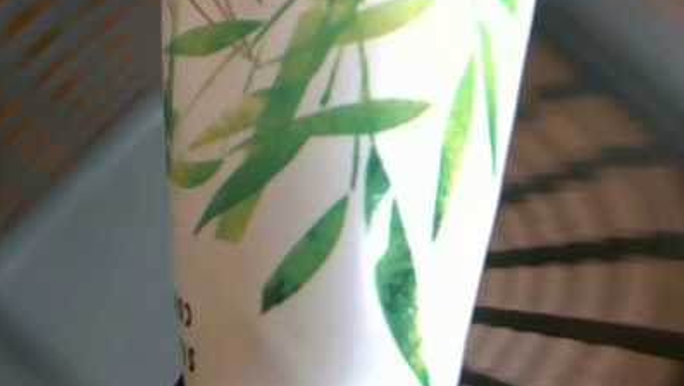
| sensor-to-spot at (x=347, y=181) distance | 64 millimeters |
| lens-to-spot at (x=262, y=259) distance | 64 millimeters |
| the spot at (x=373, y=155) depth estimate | 64 millimeters |
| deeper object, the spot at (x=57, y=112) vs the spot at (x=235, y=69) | the spot at (x=57, y=112) |
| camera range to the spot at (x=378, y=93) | 63 millimeters |
